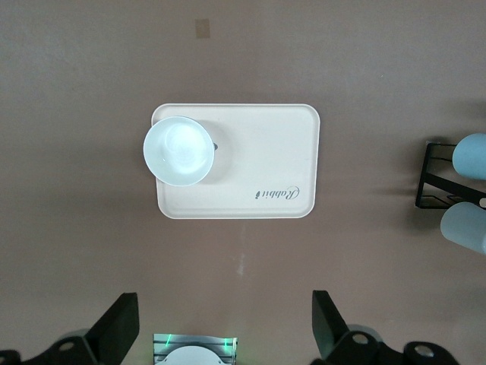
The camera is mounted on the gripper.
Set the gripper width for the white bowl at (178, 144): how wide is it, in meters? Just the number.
0.119
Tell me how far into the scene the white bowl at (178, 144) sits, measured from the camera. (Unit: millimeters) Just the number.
534
